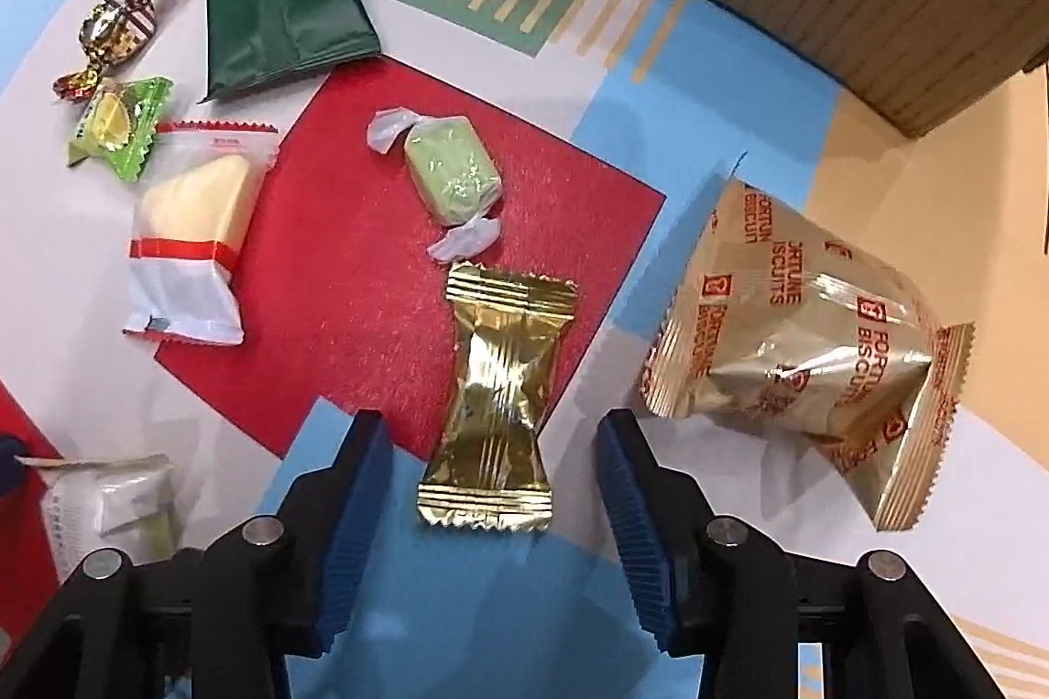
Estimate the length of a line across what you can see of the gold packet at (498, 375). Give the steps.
Actual span: about 5.8 cm
Edges: (481, 528), (510, 273)
Span in pixels = sqrt((510 - 481)^2 + (528 - 273)^2) = 257 px
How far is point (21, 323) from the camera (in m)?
0.137
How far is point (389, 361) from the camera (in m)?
0.132
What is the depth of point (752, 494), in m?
0.122
